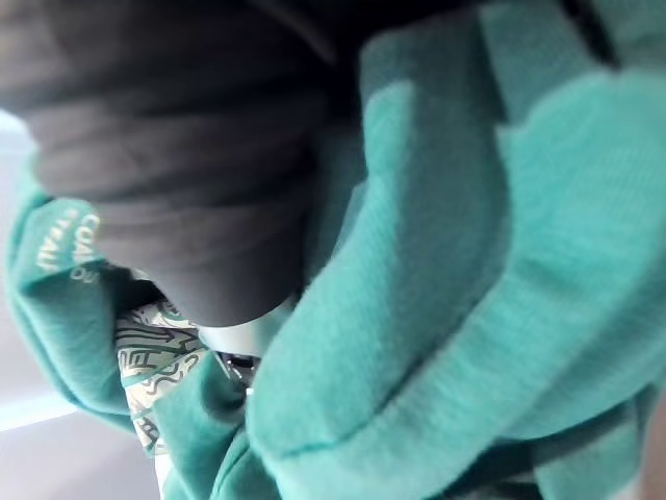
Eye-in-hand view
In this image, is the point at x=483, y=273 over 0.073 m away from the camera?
no
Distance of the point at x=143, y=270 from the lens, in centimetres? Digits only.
6.7
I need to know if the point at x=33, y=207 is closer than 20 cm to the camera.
yes
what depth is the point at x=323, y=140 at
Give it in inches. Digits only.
2.4
